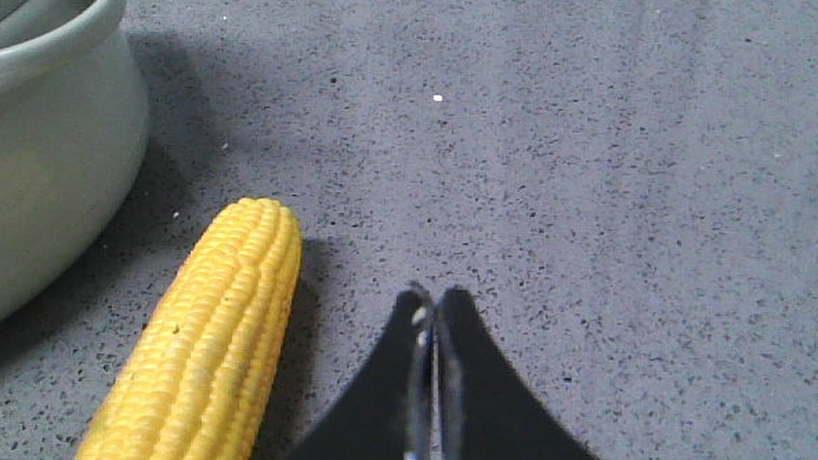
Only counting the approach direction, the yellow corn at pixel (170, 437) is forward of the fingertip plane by 6 cm.
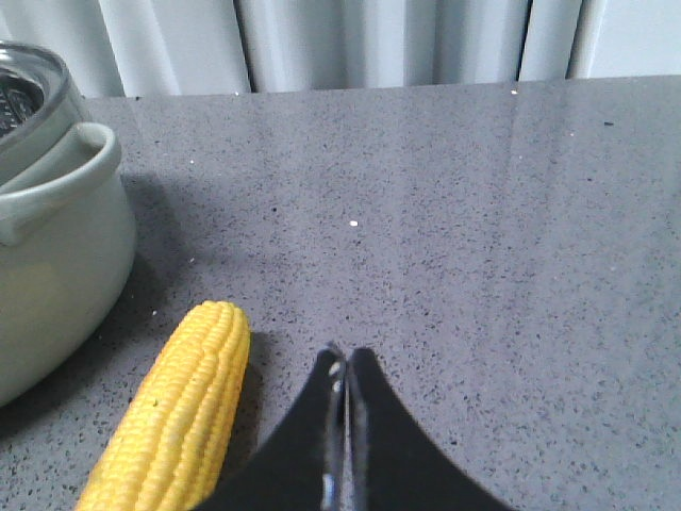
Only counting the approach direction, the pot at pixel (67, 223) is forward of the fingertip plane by 15 cm.
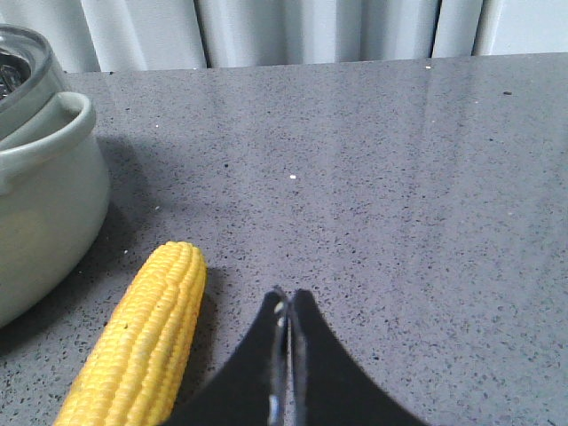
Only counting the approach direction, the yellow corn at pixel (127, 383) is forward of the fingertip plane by 6 cm.
